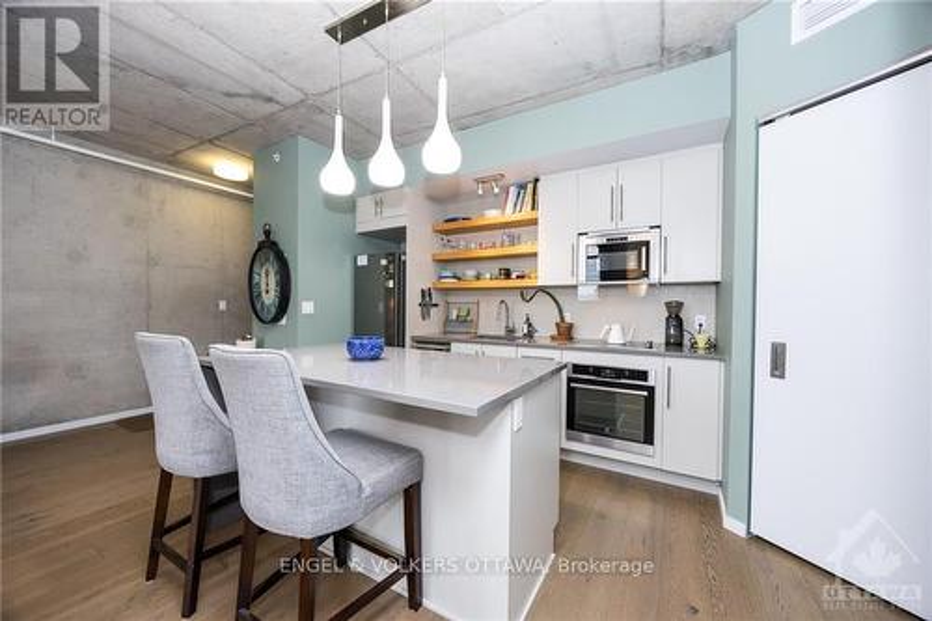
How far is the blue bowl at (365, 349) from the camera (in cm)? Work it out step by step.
Opposite edges: (345, 348), (384, 347)
Real size ≈ 19.7 cm
Apparent size = √((384 − 345)² + (348 − 347)²) = 39 px
Focal length ≈ 370 px
Distance = focal length × real size ÷ apparent size = 370 × 19.7 ÷ 39 = 186.9 cm
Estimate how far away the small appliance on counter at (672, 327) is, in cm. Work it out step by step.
Opposite edges: (673, 299), (674, 347)
Real size ≈ 36.8 cm
Apparent size = √((674 − 673)² + (347 − 299)²) = 48 px
Distance = focal length × real size ÷ apparent size = 370 × 36.8 ÷ 48 = 283.7 cm
